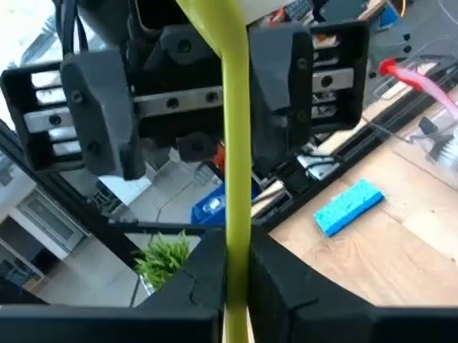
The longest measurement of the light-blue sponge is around 102 mm.
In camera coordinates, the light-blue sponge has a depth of 515 mm.
